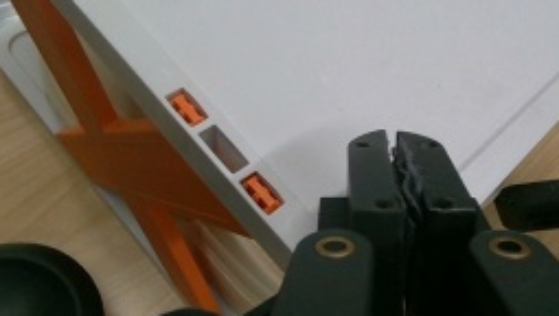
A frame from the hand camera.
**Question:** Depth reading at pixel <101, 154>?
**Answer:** 19.7 cm

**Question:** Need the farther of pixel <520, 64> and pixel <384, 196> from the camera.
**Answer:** pixel <520, 64>

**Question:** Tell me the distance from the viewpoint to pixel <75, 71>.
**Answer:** 16.4 cm

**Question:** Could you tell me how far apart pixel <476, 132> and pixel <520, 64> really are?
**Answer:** 3.5 cm

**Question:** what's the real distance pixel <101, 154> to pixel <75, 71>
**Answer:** 4.2 cm

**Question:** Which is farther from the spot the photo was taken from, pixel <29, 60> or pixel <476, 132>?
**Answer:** pixel <29, 60>

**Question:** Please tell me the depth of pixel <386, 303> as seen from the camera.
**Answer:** 7.9 cm

